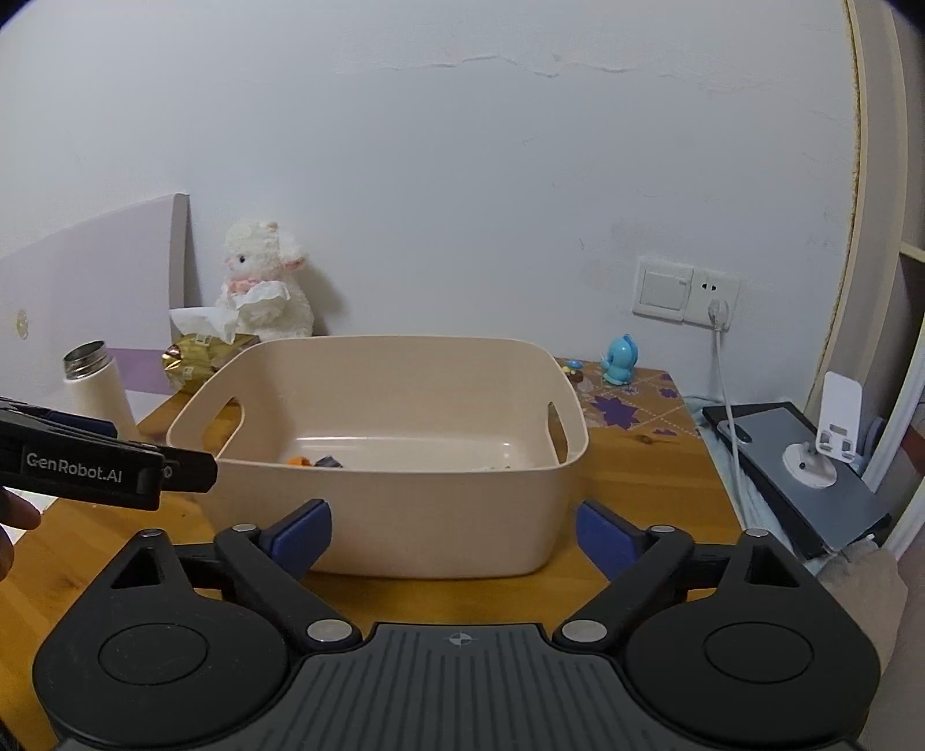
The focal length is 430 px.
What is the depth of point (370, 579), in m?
0.308
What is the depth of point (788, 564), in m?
0.067
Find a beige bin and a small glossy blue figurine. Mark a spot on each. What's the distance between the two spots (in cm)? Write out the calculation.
Beige bin: at (451, 483), depth ≈ 24.2 cm
Small glossy blue figurine: at (621, 358), depth ≈ 57.6 cm
Gap in the image plane ≈ 25.8 cm
Depth gap = 57.6 - 24.2 = 33.4 cm
Distance = √(gap in the image plane² + depth gap²) = √(25.8² + 33.4²) = 42.2 cm
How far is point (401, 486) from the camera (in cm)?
24.2
